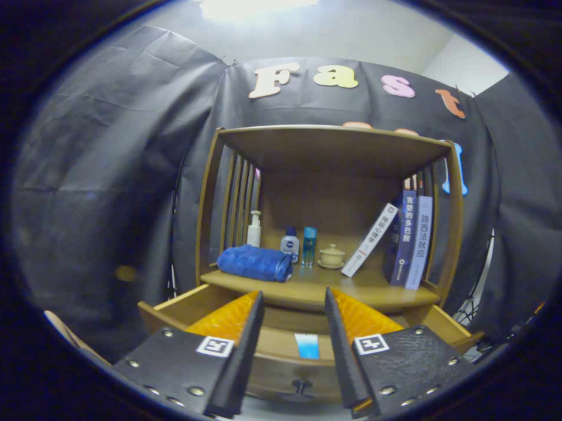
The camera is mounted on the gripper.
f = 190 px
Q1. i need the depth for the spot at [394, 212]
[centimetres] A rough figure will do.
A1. Depth: 44 centimetres.

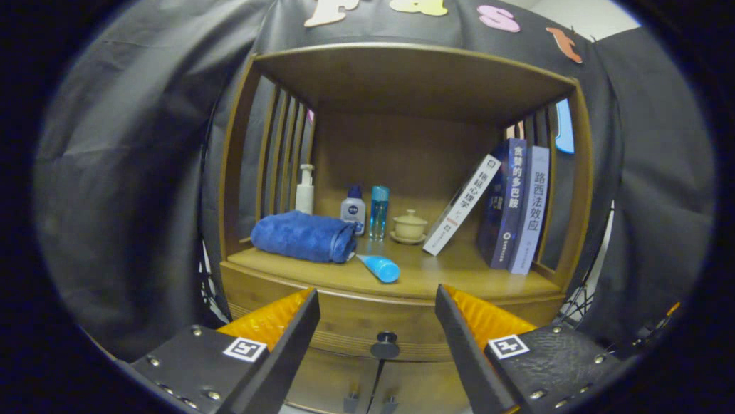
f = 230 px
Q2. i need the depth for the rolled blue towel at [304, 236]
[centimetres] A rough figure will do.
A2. Depth: 36 centimetres.

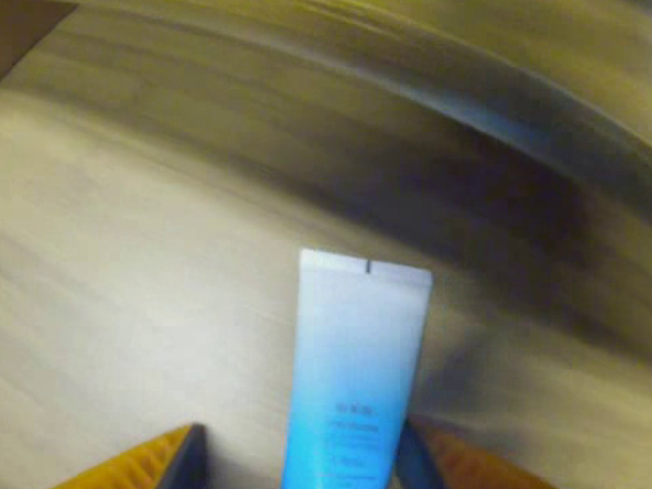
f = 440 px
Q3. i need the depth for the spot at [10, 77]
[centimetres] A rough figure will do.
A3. Depth: 17 centimetres.

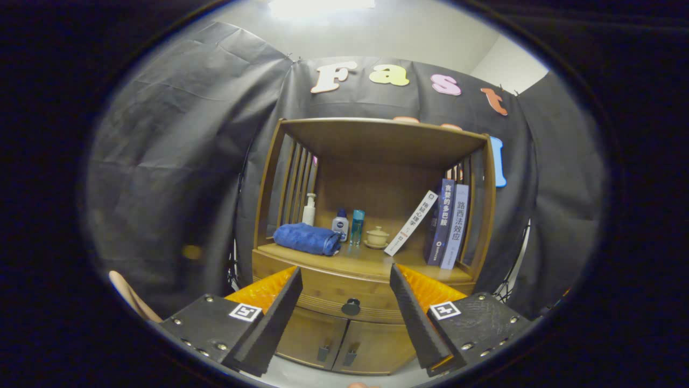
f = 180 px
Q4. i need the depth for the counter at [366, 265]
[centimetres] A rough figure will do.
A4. Depth: 40 centimetres.

